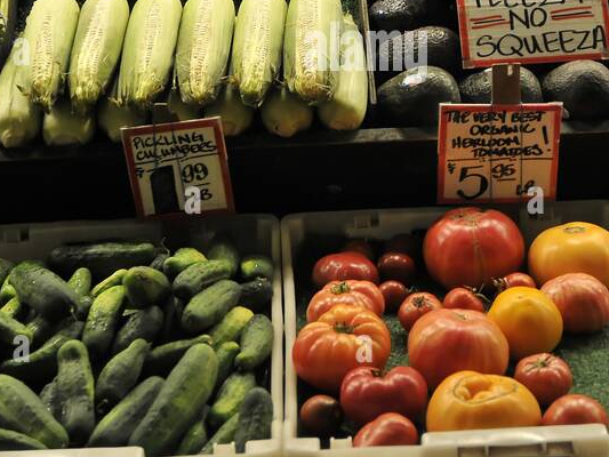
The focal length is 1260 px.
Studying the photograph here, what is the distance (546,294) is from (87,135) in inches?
38.6

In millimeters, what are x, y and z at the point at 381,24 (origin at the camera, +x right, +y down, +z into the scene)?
(171, -455, 2781)

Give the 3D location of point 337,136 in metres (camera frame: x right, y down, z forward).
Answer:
(0.07, -0.19, 2.60)

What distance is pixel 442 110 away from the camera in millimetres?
2453

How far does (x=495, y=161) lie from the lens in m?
2.52

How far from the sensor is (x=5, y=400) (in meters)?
2.07

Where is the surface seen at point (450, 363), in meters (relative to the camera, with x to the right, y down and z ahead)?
(0.25, 0.23, 2.16)

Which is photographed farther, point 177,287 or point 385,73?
point 385,73

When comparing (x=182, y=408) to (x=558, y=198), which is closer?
(x=182, y=408)

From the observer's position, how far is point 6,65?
107 inches

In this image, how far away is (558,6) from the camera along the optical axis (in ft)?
7.94

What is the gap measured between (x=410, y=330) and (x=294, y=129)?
508 mm

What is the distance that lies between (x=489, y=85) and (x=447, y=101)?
0.31ft

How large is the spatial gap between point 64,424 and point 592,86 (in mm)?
1236

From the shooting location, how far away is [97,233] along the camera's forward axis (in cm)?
257

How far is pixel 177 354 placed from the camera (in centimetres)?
217

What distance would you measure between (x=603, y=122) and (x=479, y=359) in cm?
69

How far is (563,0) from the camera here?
7.92 feet

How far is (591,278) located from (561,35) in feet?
1.58

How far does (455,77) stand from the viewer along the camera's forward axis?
8.96 feet
